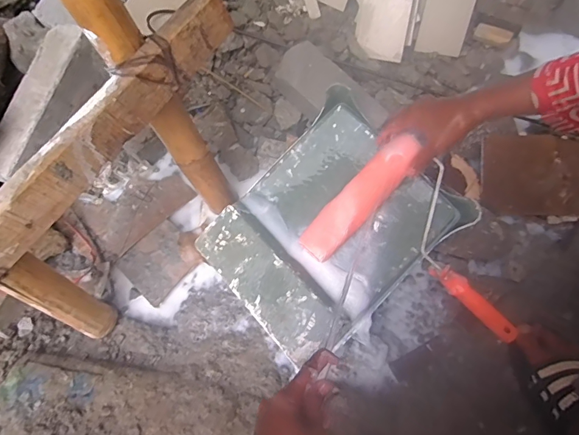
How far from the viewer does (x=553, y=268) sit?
0.689 metres

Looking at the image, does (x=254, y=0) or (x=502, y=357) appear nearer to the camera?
(x=502, y=357)

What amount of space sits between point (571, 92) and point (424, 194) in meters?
0.259

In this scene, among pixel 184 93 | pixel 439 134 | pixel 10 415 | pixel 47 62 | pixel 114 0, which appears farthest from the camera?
pixel 184 93

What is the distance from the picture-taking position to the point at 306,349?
56.4cm

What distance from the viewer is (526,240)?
0.718 m

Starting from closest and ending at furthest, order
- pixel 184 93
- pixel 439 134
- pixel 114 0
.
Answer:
pixel 114 0 → pixel 439 134 → pixel 184 93

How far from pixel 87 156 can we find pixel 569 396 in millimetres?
694

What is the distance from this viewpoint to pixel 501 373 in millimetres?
612

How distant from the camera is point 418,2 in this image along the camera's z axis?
0.785 m

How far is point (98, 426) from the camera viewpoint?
585 mm

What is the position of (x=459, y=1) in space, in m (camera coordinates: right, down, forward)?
(0.404, -0.511, 0.891)

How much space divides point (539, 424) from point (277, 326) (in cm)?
40.4

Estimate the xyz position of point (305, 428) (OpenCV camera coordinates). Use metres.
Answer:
(0.016, 0.199, 0.379)

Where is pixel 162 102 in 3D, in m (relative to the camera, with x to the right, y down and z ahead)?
(-0.161, -0.147, 0.492)

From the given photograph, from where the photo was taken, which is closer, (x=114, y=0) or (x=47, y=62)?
(x=114, y=0)

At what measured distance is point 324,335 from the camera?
56.5cm

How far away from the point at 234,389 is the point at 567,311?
1.894 feet

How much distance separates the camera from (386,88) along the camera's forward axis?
0.816m

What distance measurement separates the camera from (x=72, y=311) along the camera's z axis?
0.587m

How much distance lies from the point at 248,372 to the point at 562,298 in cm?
55.2

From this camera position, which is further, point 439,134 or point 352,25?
point 352,25

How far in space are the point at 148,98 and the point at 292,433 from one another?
40.2 centimetres
